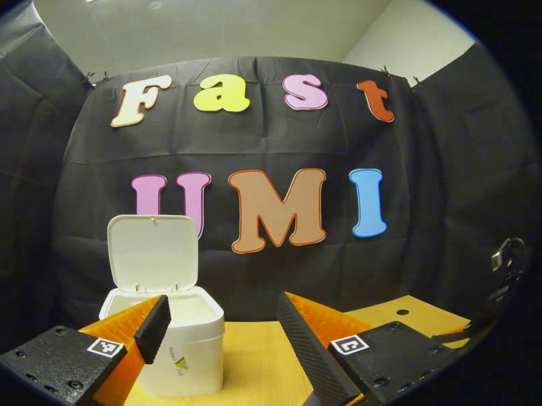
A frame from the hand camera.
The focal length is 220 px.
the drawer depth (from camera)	not in this picture
estimated depth of the surface at (300, 322)	106 millimetres
white garbage bin in frame	yes
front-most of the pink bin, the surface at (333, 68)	no pink bin visible
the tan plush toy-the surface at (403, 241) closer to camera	no tan plush toy in view
